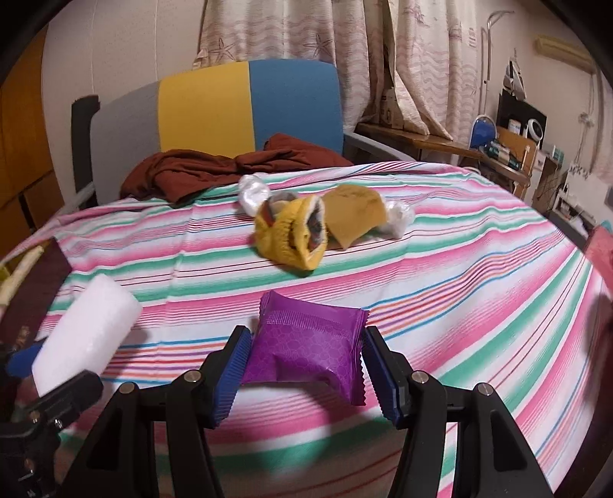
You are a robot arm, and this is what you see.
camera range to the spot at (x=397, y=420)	62 millimetres
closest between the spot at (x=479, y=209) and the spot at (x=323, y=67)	The spot at (x=479, y=209)
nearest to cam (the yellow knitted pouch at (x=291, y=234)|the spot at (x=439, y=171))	The yellow knitted pouch at (x=291, y=234)
